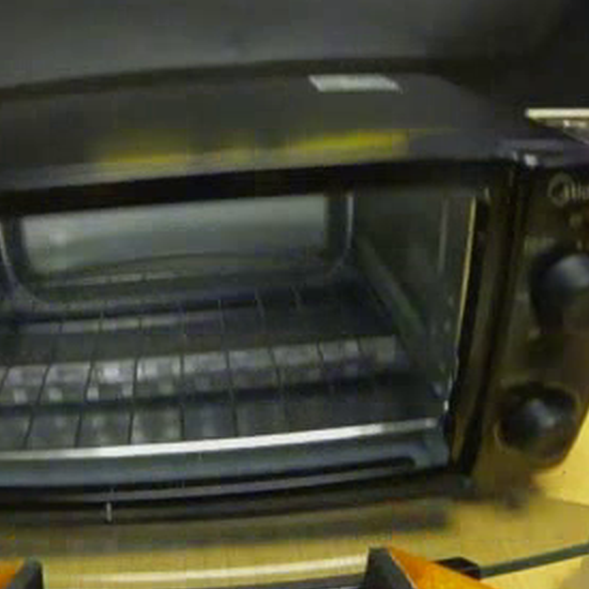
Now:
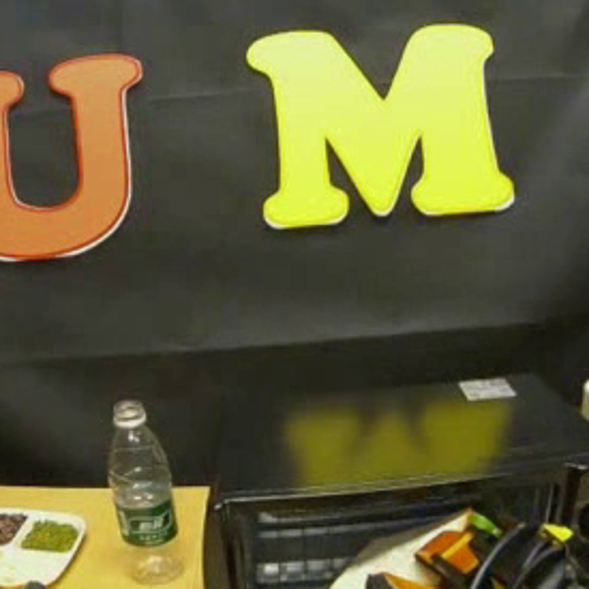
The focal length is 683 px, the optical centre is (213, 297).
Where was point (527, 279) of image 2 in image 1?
[425, 3]
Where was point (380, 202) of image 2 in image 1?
out of view
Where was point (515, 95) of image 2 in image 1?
out of view
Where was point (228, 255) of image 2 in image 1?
out of view
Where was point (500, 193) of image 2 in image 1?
out of view
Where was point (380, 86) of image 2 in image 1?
out of view
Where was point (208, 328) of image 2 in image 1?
out of view
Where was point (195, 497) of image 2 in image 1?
out of view
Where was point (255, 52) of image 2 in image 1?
out of view
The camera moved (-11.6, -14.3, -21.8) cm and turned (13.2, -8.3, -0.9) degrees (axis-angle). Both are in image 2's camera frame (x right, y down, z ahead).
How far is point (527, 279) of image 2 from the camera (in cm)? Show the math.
Match in image 1: (425, 3)
Lens distortion: too large to triangulate
Depth by eye ≈ 80.2 cm
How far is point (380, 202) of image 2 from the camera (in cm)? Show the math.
Match in image 1: out of view, so can't triangulate
Depth by eye ≈ 82.3 cm
